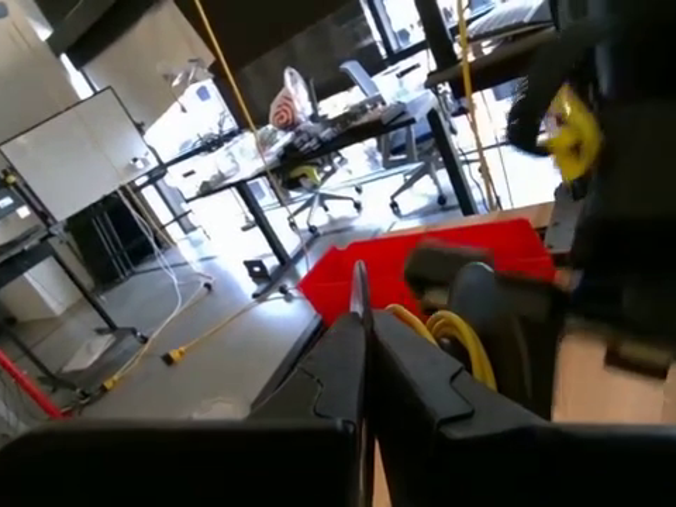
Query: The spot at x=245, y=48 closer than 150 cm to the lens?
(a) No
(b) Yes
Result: (a) No
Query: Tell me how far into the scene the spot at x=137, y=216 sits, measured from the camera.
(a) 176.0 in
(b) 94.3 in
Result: (a) 176.0 in
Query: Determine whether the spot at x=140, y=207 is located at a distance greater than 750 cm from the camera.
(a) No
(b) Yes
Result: (a) No
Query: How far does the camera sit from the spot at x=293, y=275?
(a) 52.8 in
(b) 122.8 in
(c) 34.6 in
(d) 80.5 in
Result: (b) 122.8 in
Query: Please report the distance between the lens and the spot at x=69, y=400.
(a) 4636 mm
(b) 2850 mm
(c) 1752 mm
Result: (b) 2850 mm
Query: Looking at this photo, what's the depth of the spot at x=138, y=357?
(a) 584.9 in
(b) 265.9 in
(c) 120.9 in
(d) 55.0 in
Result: (c) 120.9 in
